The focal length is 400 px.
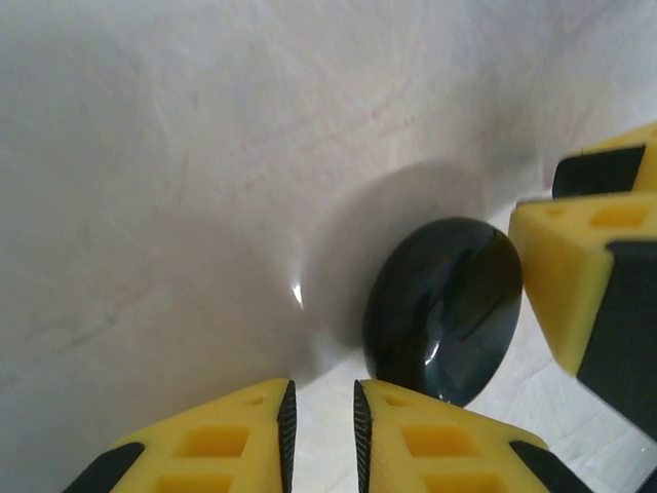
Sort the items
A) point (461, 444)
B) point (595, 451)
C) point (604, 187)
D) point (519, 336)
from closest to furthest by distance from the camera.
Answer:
point (461, 444) < point (604, 187) < point (519, 336) < point (595, 451)

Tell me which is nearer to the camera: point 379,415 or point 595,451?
point 379,415

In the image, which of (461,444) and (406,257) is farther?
(406,257)

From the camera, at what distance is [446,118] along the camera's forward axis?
98 millimetres

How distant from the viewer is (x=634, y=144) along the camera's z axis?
10.7 centimetres

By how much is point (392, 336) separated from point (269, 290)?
0.028 m

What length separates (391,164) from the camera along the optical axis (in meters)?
0.093

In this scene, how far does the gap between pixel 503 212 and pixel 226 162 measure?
0.087m

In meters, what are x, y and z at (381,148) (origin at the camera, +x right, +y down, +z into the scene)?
(0.013, -0.022, 0.090)

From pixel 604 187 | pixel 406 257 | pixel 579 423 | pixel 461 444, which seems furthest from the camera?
pixel 579 423

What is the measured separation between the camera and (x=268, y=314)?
0.086 m

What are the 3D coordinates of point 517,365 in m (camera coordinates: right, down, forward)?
(0.076, 0.045, 0.155)

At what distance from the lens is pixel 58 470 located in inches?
2.80

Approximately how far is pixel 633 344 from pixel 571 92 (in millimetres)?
83

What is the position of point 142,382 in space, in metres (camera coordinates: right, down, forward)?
(-0.034, 0.025, 0.075)

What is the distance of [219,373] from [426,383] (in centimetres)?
4.5

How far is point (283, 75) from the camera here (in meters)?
0.073

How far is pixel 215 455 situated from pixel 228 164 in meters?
0.050

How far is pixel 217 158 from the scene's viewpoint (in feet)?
0.233

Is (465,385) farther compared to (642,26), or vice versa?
(642,26)

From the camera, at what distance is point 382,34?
0.268ft

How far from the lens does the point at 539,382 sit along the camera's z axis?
17.0 cm

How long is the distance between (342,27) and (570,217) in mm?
63
